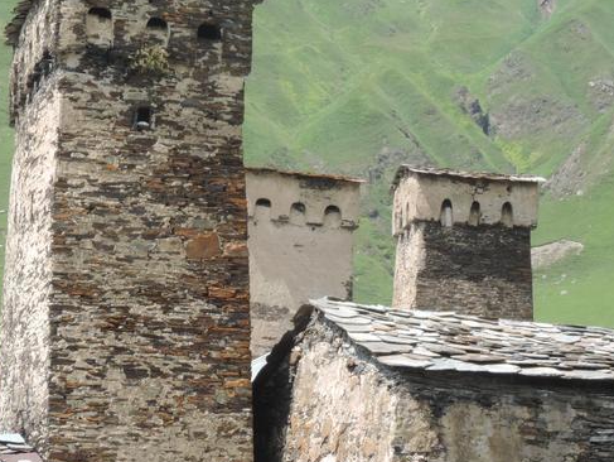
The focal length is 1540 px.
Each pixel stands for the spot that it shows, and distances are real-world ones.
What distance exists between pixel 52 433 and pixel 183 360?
1651 mm

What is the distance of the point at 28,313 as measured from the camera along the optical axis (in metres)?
17.3

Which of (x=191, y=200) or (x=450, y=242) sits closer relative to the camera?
(x=191, y=200)

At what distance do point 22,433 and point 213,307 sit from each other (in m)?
2.64

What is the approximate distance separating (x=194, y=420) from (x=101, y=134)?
3.28m

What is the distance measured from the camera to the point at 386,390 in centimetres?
1366

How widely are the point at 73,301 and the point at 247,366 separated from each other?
210 centimetres

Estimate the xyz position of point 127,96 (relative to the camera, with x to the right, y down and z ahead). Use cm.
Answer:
(-198, -148, 1696)

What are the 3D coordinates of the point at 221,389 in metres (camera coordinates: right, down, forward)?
(-0.93, 1.71, 16.61)

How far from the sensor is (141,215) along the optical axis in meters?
16.7

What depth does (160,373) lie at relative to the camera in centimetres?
1642

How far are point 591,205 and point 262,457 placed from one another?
61.8 m

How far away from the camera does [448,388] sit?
13.5m

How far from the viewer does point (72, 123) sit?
16.7m

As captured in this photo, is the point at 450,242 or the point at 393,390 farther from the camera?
the point at 450,242

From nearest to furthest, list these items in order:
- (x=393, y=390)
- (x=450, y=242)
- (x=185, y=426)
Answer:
(x=393, y=390) → (x=185, y=426) → (x=450, y=242)

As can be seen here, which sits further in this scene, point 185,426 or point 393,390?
point 185,426

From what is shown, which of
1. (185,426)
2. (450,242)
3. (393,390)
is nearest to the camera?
(393,390)

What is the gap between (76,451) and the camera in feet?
52.1

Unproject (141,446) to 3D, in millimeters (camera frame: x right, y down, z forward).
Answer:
(-1746, 2277, 16177)

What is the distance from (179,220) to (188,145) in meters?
0.86

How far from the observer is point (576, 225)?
75.6m

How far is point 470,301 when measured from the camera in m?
27.5
